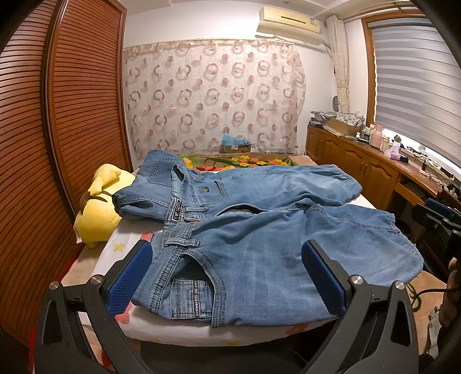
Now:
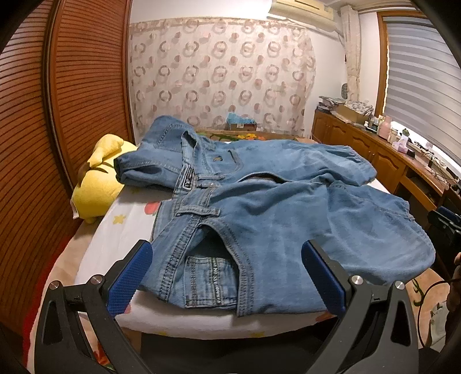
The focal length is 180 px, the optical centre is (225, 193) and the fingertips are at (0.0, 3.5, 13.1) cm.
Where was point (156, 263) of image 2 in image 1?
[148, 284]
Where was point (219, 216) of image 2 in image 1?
[198, 247]
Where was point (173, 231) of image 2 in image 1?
[161, 259]
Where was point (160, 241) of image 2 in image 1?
[151, 267]
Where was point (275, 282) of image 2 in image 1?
[244, 300]
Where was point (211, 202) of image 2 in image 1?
[193, 234]
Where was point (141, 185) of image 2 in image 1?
[137, 218]
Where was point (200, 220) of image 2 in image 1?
[182, 250]
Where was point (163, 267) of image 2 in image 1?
[153, 287]
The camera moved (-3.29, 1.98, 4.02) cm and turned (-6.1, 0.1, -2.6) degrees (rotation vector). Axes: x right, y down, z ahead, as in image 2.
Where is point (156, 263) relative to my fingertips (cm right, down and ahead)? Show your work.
In image 1: (148, 284)
Lens distortion: too large to triangulate
Depth by eye ≈ 16.1 cm
Right of the camera ≈ -6.9 cm
Down from the camera ≈ 7.0 cm
Offset = (right, down, depth) - fingertips = (-6.9, 7.0, 16.1) - (0.0, 3.5, 13.1) = (-6.9, 3.5, 3.0) cm
Between the fingers? no
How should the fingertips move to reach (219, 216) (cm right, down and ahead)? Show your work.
In image 1: (198, 247)
Lens distortion: small
With the camera's turn undone = (198, 247) rotated by (6.1, -0.1, 2.6) degrees = (196, 225)
Disparity in x = 196 - 219 = -23 px
Pixels from centre = 196 - 225 = -29 px
Depth = (focal length × move right - pixels from centre × move ahead) / disparity = (180 × (-3.29) - (-29) × 4.02) / (-23) = (-592.2 - (-116.58)) / (-23) = -475.62 / (-23) = 20.7 cm
Right of the camera = (x - centre x) × depth / focal length = (219 - 225) × 20.7 / 180 = -0.7 cm
Down from the camera = (y - centre y) × depth / focal length = (216 - 193) × 20.7 / 180 = 2.6 cm
Offset = (right, down, depth) - fingertips = (-0.7, 2.6, 20.7) - (0.0, 3.5, 13.1) = (-0.7, -0.9, 7.6) cm
Between the fingers? no
